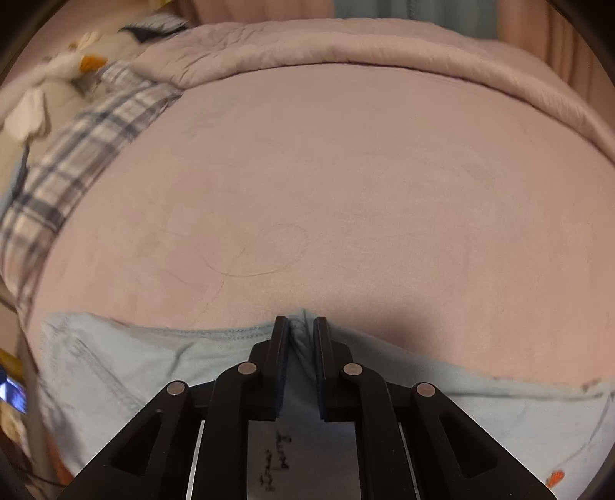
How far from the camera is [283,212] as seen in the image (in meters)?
0.169

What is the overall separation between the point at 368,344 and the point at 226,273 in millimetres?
99

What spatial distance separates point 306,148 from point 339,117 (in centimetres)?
7.4

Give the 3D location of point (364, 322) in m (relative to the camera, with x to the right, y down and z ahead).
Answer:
(0.030, 0.031, 0.121)

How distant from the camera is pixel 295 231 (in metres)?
0.159

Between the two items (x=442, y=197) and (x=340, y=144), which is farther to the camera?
(x=340, y=144)

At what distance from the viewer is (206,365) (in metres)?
0.125

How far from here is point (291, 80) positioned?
34.5 centimetres

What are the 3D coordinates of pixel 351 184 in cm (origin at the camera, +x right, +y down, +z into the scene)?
(3.4, -6.0, 17.3)

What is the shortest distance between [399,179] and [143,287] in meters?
0.223

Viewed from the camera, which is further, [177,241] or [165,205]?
[165,205]

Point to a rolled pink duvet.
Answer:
(364,50)

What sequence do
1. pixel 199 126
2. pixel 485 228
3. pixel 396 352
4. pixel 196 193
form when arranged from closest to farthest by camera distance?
1. pixel 396 352
2. pixel 485 228
3. pixel 196 193
4. pixel 199 126

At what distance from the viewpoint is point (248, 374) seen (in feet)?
0.229

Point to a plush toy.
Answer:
(58, 73)

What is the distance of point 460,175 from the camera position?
0.534 ft

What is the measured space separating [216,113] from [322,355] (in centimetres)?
40.3

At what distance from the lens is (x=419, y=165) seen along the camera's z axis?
0.174m

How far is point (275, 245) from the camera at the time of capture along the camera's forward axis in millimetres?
156
